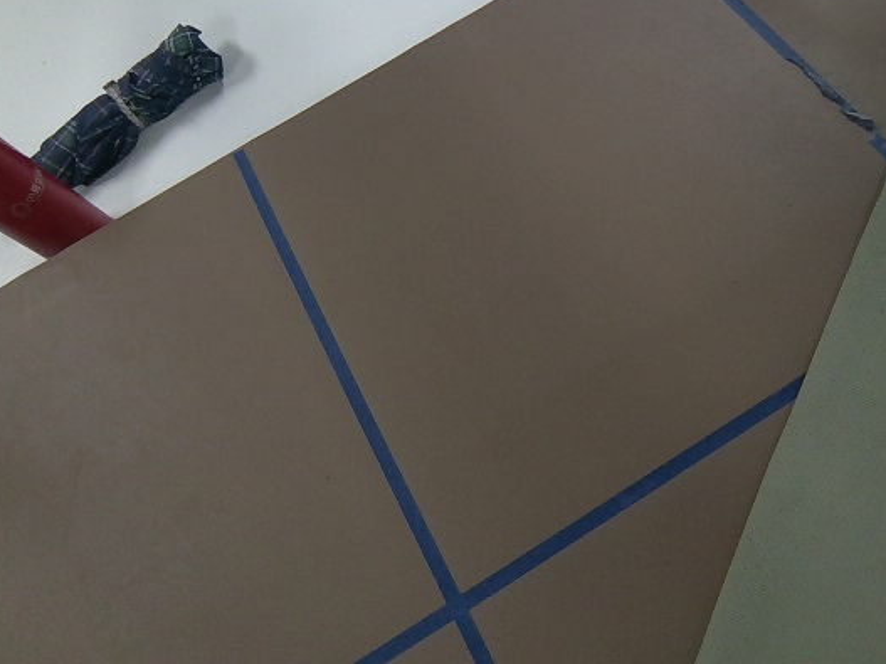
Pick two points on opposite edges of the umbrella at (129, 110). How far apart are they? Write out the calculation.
Real size: about 5.5 cm
Edges: (107, 84), (143, 128)
Size in pixels = sqrt((143 - 107)^2 + (128 - 84)^2) = 57 px
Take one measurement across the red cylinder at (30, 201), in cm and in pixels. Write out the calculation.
Real size: about 5.9 cm
Edges: (7, 235), (49, 176)
Size in pixels = sqrt((49 - 7)^2 + (235 - 176)^2) = 72 px
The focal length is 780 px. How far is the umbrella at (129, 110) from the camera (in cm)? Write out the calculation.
Distance = focal length * real size / size in pixels = 780 * 5.5 / 57 = 75.3 cm
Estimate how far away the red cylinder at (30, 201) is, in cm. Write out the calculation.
Distance = focal length * real size / size in pixels = 780 * 5.9 / 72 = 63.9 cm
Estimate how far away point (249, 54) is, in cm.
82.8
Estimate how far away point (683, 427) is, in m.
0.488
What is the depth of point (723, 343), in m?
0.506
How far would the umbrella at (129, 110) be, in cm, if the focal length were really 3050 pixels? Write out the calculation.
Distance = focal length * real size / size in pixels = 3050 * 5.5 / 57 = 294.3 cm
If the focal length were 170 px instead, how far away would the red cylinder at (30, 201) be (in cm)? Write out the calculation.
Distance = focal length * real size / size in pixels = 170 * 5.9 / 72 = 13.9 cm
